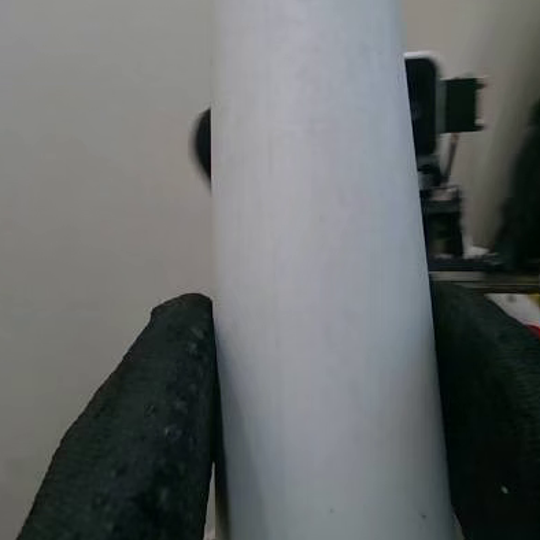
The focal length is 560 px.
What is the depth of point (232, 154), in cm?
8.8
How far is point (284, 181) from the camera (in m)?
0.084
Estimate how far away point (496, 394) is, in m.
0.070
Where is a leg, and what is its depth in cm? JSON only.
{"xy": [317, 278], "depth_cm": 8.1}
